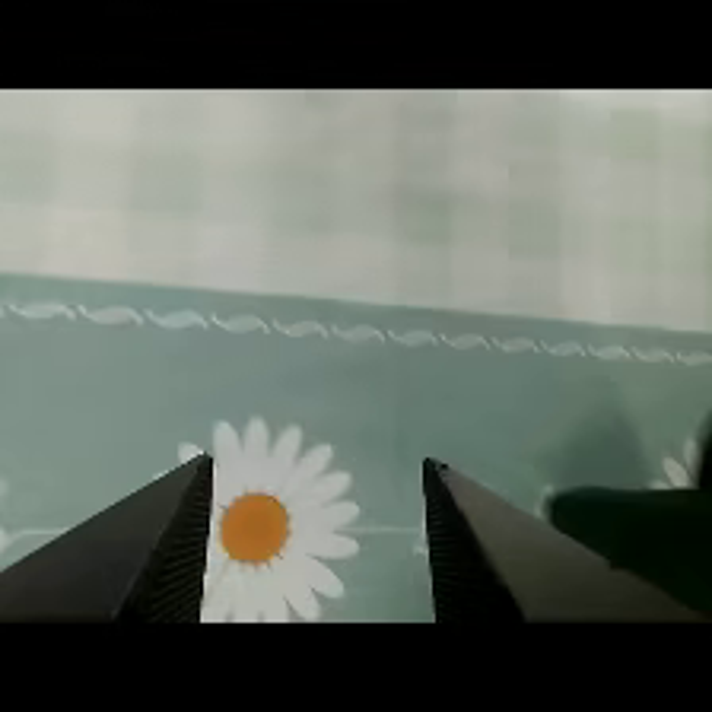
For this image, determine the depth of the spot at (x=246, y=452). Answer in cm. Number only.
41.4
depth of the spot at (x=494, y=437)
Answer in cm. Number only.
46.3
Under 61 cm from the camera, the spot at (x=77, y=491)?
Yes.
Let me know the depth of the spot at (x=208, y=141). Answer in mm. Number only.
430
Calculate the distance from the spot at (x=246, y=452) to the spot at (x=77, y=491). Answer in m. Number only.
0.088
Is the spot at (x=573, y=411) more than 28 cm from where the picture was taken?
Yes.
